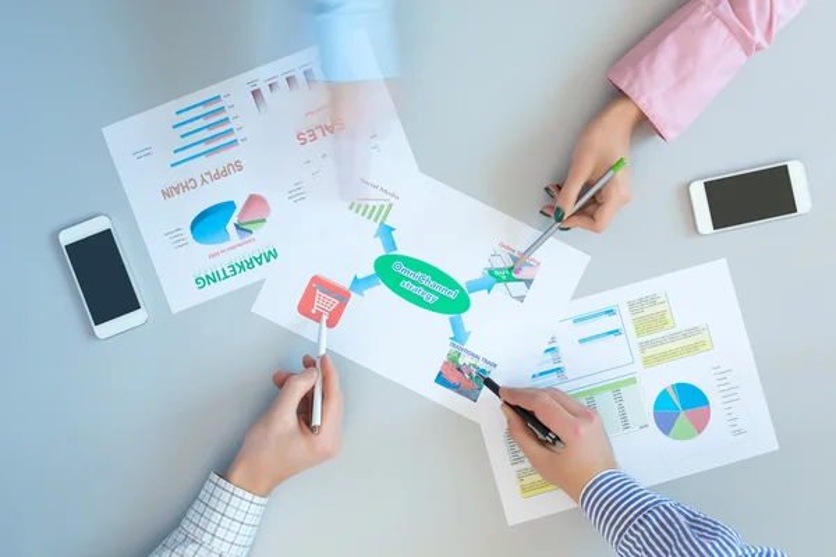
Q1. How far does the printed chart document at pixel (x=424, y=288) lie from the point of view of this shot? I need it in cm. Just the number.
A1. 102.6

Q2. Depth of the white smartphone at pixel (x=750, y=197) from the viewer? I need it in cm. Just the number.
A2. 103.0

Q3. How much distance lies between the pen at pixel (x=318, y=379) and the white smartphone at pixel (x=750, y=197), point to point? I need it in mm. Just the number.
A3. 494

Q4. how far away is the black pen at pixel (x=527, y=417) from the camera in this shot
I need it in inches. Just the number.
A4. 39.5

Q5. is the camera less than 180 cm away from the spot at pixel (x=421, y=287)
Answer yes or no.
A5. yes

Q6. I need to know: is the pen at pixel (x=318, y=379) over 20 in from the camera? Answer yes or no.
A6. yes

